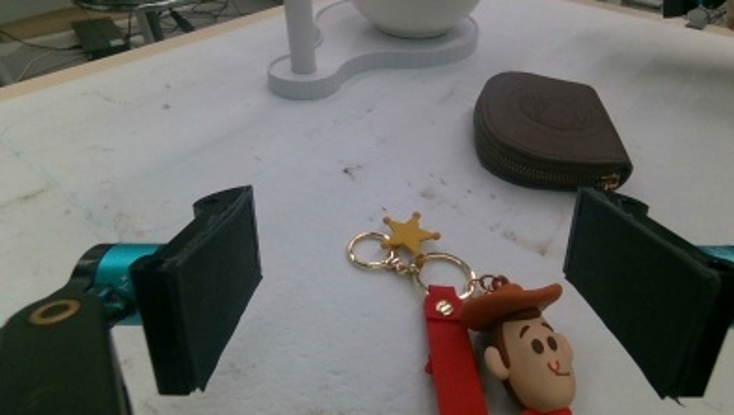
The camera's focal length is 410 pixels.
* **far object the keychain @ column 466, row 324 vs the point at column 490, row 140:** the point at column 490, row 140
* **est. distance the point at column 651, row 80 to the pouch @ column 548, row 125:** 202 mm
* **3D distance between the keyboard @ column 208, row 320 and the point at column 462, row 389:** not in the image
